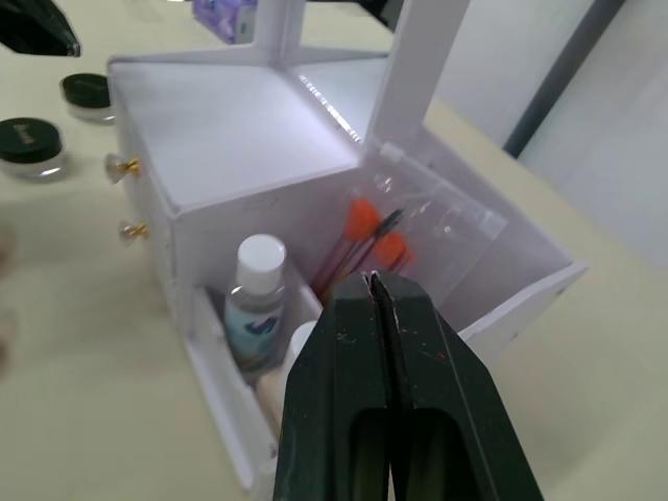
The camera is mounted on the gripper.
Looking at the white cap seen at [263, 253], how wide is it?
0.021 m
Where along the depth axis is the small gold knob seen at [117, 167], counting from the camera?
0.259 m
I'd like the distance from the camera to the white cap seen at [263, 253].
0.197 m
